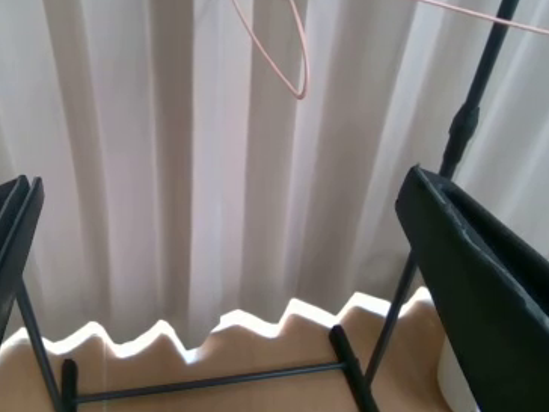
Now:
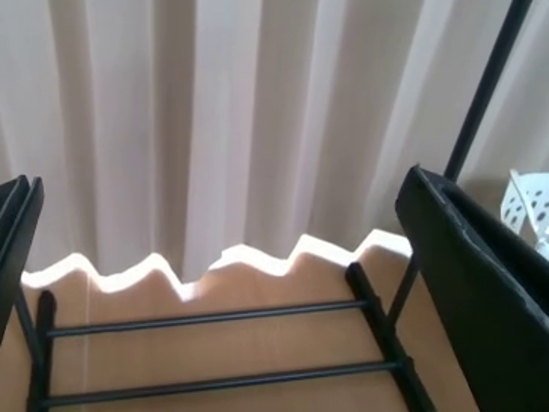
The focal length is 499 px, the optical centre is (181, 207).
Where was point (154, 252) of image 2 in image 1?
[161, 319]
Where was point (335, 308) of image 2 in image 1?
[320, 370]
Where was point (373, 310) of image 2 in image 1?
[352, 371]
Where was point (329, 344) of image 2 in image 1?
[314, 405]
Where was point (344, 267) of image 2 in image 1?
[328, 330]
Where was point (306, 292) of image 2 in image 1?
[295, 355]
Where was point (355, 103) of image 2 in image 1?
[330, 202]
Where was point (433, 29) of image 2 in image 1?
[394, 143]
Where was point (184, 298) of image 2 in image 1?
[189, 363]
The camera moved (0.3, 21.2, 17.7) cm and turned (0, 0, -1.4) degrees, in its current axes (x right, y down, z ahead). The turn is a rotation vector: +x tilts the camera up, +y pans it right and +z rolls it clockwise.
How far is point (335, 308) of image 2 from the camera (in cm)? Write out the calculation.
In image 1: (320, 370)
Lens distortion: small
Corrected for the turn = (320, 370) rotated by (0, 0, 1.4) degrees = (316, 373)
Parallax in y = 373 - 308 = 65 px
Pixels from centre = 373 - 207 = 166 px
Depth = (focal length * move down - pixels from centre * move ahead) / parallax = (499 * 21.2 - 166 * 17.7) / 65 = (10578.8 - 2938.2) / 65 = 7640.6 / 65 = 117.5 cm
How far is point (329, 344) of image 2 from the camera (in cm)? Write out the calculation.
In image 1: (314, 405)
Lens distortion: small
Corrected for the turn = (314, 405) rotated by (0, 0, 1.4) degrees = (309, 408)
Parallax in y = 408 - 344 = 64 px
Pixels from centre = 408 - 207 = 201 px
Depth = (focal length * move down - pixels from centre * move ahead) / parallax = (499 * 21.2 - 201 * 17.7) / 64 = (10578.8 - 3557.7) / 64 = 7021.1 / 64 = 109.7 cm
